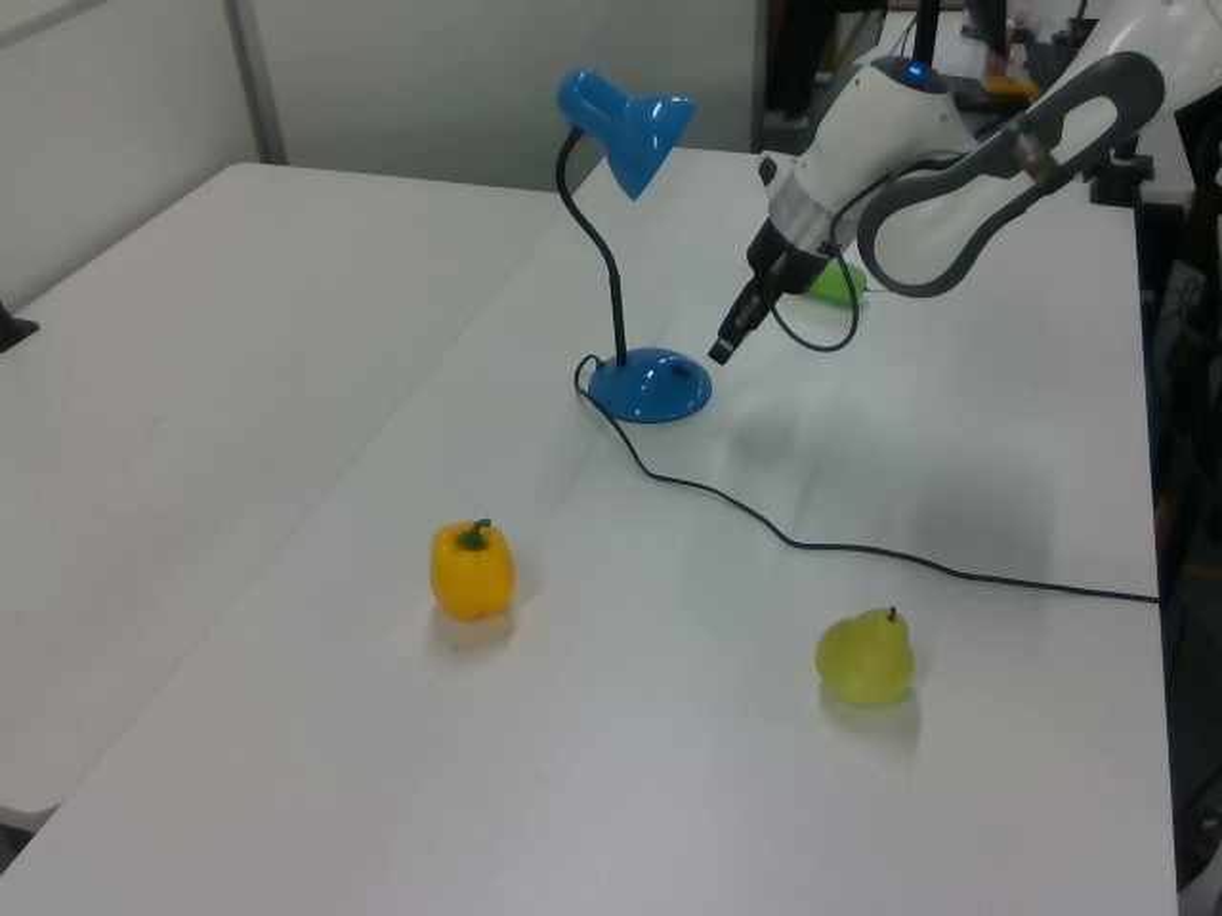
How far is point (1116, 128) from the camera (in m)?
0.875
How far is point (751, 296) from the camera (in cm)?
114.5
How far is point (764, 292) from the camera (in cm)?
113.7
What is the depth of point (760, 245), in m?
1.124
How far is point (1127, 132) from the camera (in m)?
0.875
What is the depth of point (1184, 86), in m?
0.869
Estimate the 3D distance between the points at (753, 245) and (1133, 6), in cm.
38.9
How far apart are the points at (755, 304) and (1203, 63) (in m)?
0.434
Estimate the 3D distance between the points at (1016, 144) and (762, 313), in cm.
33.1
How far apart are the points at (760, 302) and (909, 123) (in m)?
0.225
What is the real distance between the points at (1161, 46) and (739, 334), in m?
0.447
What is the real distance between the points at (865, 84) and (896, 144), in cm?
5.7
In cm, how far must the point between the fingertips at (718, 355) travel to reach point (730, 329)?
8.5
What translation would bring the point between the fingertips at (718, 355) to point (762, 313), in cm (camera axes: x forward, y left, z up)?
-7.1, -3.8, 3.6
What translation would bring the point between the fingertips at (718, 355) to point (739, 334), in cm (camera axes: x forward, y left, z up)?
-8.7, -1.3, 1.3
